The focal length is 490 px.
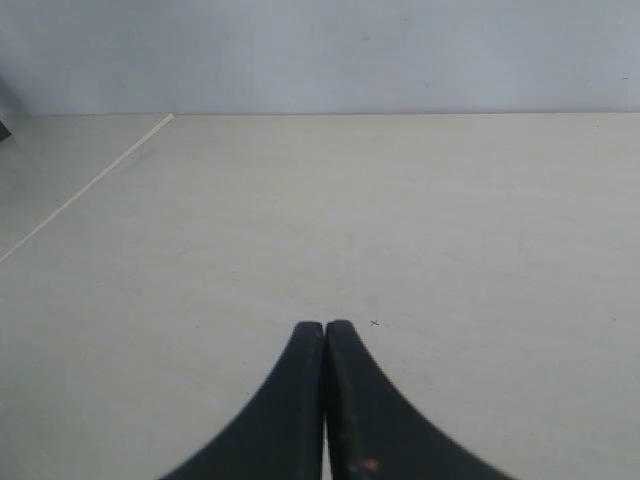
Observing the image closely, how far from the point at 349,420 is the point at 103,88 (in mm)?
1205

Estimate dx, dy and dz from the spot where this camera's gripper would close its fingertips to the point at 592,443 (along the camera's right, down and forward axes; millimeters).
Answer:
(193, 124, 232)

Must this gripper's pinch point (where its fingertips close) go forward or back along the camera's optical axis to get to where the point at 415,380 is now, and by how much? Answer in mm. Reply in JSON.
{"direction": "forward", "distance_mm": 312}

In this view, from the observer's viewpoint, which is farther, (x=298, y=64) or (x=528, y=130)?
(x=298, y=64)

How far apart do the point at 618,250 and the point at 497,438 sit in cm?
21.8

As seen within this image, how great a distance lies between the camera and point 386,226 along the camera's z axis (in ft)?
1.941

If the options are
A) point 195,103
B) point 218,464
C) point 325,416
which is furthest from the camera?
point 195,103

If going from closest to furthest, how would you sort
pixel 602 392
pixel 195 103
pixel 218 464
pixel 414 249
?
pixel 218 464, pixel 602 392, pixel 414 249, pixel 195 103

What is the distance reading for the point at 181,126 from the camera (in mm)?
1003

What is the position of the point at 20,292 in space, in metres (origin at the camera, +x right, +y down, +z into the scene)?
(-0.438, 0.104, 0.732)

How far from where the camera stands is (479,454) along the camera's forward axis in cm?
37.2

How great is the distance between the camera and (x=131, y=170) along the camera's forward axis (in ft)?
3.020

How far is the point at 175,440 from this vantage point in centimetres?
46.3

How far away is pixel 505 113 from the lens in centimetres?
69.8

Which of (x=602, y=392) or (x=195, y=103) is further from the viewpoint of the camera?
(x=195, y=103)

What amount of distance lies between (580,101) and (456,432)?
0.463m

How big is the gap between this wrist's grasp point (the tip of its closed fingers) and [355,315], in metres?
0.393

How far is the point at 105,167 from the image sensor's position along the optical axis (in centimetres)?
96.4

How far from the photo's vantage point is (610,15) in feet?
1.796

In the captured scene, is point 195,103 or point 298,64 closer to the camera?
point 298,64

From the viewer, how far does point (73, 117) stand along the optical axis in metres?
1.237

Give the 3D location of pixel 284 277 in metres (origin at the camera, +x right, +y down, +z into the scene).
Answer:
(-0.040, 0.066, 0.580)

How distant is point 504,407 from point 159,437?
313 mm

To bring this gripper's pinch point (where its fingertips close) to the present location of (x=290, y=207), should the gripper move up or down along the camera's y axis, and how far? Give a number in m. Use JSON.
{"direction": "up", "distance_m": 0.053}

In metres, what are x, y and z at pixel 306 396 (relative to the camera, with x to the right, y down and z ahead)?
(-0.002, 0.029, 0.083)

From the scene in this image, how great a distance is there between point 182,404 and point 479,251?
0.339 metres

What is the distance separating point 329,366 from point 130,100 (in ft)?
3.737
